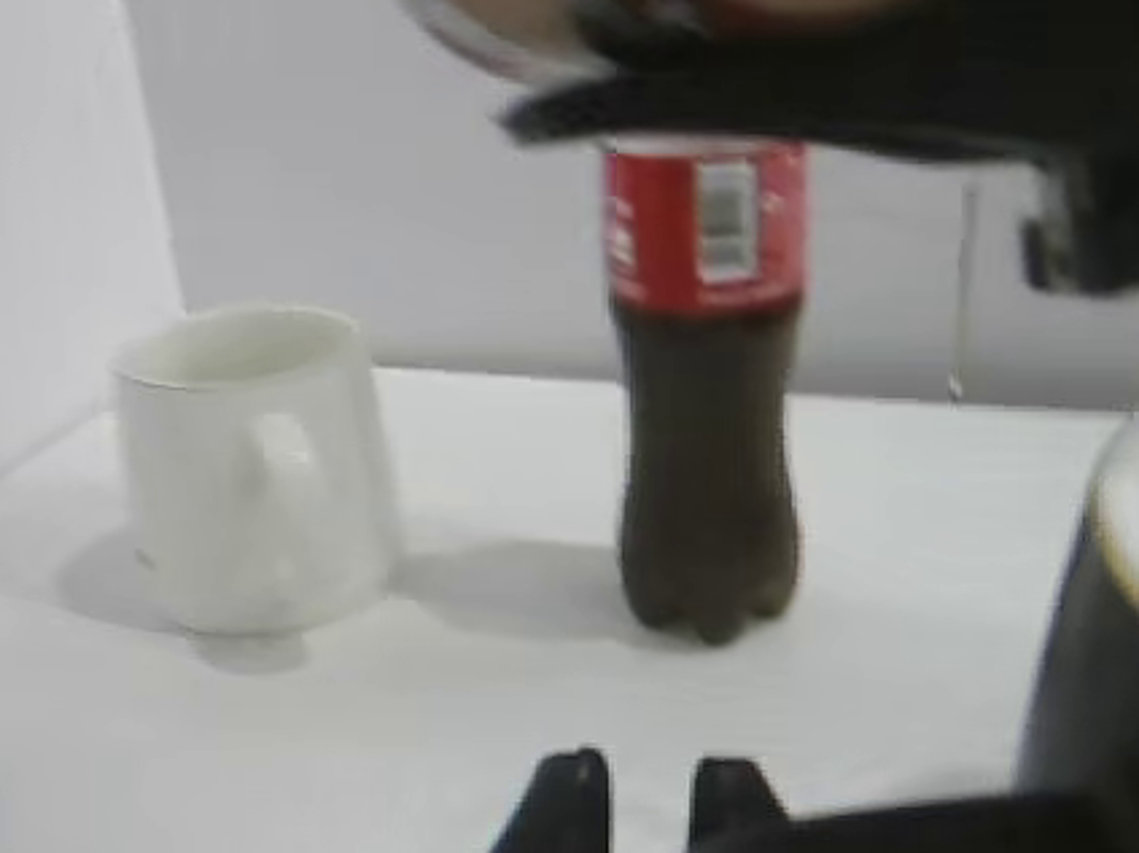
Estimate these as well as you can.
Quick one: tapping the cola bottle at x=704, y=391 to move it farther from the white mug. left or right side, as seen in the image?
left
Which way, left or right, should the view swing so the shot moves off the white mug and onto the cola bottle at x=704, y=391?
right
